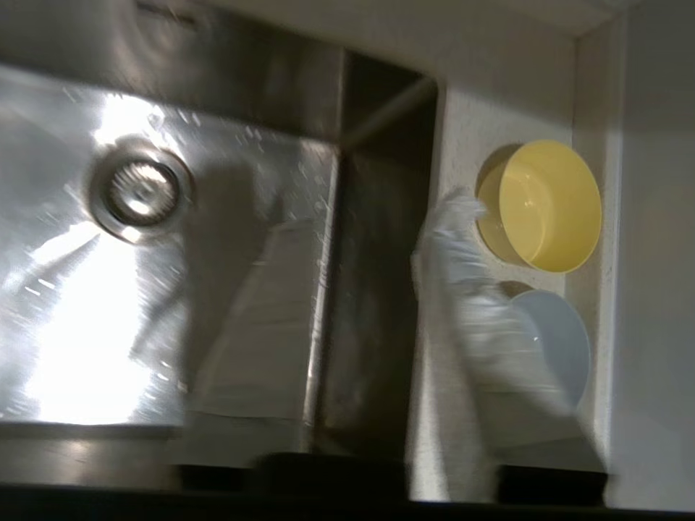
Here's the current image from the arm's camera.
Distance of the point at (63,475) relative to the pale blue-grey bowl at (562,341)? Around 20.3 inches.
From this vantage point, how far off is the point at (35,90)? Around 20.1 inches.
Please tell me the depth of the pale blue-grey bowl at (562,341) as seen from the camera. Around 18.0 inches.
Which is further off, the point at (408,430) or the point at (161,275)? The point at (161,275).
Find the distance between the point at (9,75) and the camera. Around 19.7 inches.
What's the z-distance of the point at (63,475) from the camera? Around 18.0 inches.
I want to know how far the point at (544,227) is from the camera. Around 19.6 inches.
